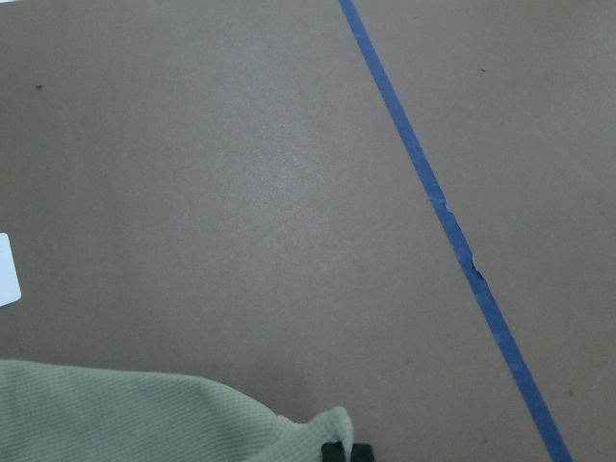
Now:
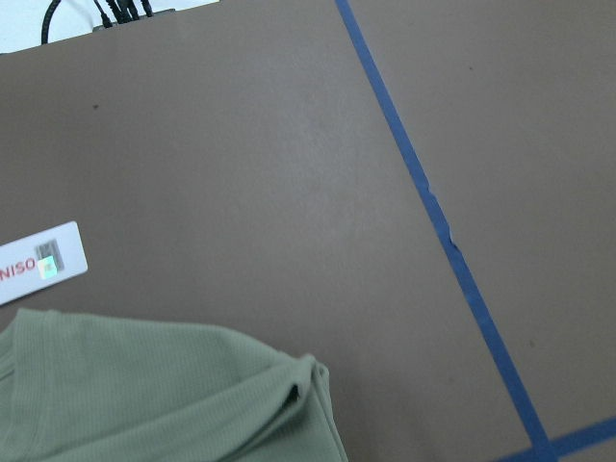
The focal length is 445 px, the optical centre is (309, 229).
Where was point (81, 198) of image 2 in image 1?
[13, 205]
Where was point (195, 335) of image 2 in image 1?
[165, 388]
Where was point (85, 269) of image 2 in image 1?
[17, 296]
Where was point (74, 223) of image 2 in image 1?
[5, 236]
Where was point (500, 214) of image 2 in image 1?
[526, 237]
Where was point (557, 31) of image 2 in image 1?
[573, 36]
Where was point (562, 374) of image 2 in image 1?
[606, 429]
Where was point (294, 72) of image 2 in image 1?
[286, 62]
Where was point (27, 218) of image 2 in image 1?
out of view
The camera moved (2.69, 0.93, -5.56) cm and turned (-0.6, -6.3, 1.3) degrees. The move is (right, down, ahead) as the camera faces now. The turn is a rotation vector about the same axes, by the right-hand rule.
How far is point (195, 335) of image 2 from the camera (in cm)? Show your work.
Match in image 1: (165, 388)
Lens distortion: small
With the camera's turn undone = (165, 388) rotated by (0.6, 6.3, -1.3) degrees = (221, 381)
Disparity in y = 381 - 335 = 46 px
Pixels from centre = 381 - 229 = 152 px
Depth = (focal length * move down - pixels from centre * move ahead) / disparity = (445 * 0.93 - 152 * (-5.56)) / 46 = (413.85 - (-845.12)) / 46 = 1258.97 / 46 = 27.4 cm
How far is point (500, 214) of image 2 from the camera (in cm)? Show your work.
Match in image 1: (526, 237)
Lens distortion: small
With the camera's turn undone = (526, 237) rotated by (0.6, 6.3, -1.3) degrees = (590, 227)
Disparity in x = 590 - 500 = 90 px
Pixels from centre = 590 - 309 = 281 px
Depth = (focal length * move right - pixels from centre * move ahead) / disparity = (445 * 2.69 - 281 * (-5.56)) / 90 = (1197.05 - (-1562.36)) / 90 = 2759.41 / 90 = 30.7 cm
